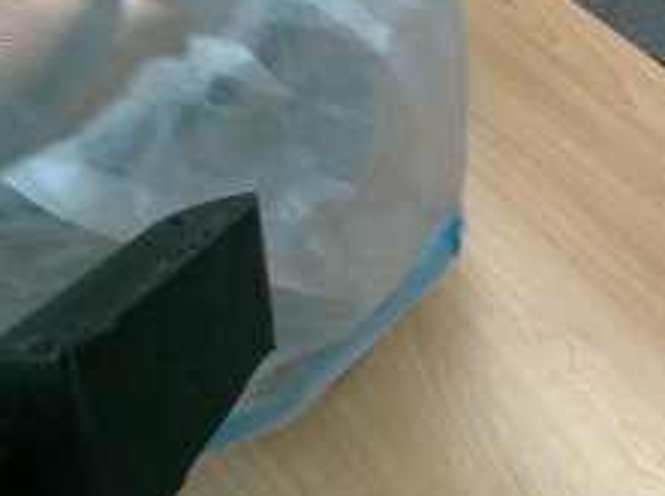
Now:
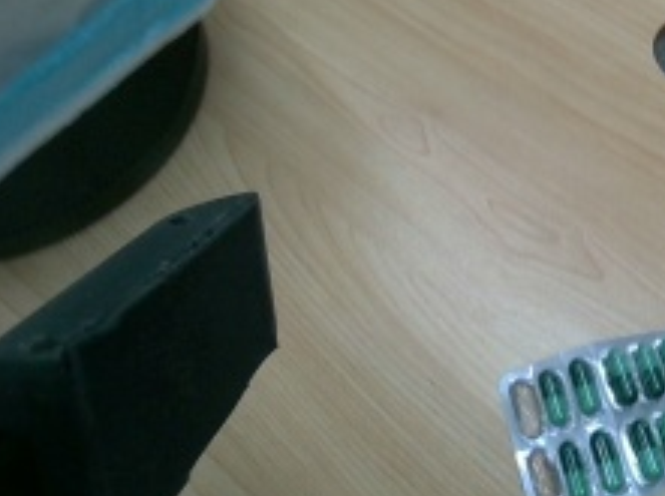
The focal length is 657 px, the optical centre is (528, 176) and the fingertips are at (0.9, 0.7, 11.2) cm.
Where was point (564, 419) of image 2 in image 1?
out of view
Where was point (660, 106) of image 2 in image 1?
out of view
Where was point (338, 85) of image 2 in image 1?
[505, 297]
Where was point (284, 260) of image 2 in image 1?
[457, 451]
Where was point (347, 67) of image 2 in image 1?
[514, 282]
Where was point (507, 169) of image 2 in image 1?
[638, 395]
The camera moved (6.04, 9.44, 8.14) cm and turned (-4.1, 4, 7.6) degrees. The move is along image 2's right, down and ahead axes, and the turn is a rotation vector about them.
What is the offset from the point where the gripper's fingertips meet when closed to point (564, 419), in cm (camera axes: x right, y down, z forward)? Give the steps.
Same point in image 1: out of view, so can't triangulate
Depth by eye: about 24.5 cm
Right of the camera = (x - centre x) * depth / focal length = (564 - 528) * 24.5 / 657 = 1.3 cm
Down from the camera = (y - centre y) * depth / focal length = (419 - 176) * 24.5 / 657 = 9.1 cm
From the fingertips = (right, down, depth) - fingertips = (1.3, 9.1, 24.5) - (0.9, 0.7, 11.2) = (0.4, 8.4, 13.3) cm
Would the fingertips close on that exact spot? no
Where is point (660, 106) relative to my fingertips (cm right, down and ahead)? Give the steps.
Same point in image 1: out of view, so can't triangulate
Depth by eye: about 32.3 cm
Right of the camera = (x - centre x) * depth / focal length = (660 - 528) * 32.3 / 657 = 6.5 cm
Down from the camera = (y - centre y) * depth / focal length = (106 - 176) * 32.3 / 657 = -3.4 cm
From the fingertips = (right, down, depth) - fingertips = (6.5, -3.4, 32.3) - (0.9, 0.7, 11.2) = (5.6, -4.1, 21.1) cm
Would the fingertips close on that exact spot? no
